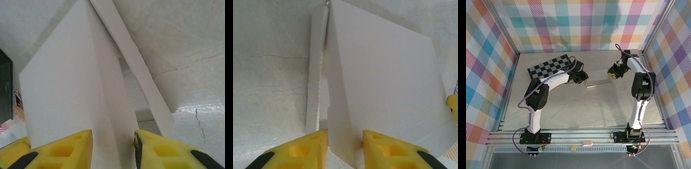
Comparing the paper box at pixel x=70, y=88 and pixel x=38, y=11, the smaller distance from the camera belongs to the paper box at pixel x=70, y=88.
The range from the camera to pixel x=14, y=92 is 36.5 cm.
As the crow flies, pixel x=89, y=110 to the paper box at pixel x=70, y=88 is 2.9 cm.
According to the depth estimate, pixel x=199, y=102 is 12.1 cm from the camera.
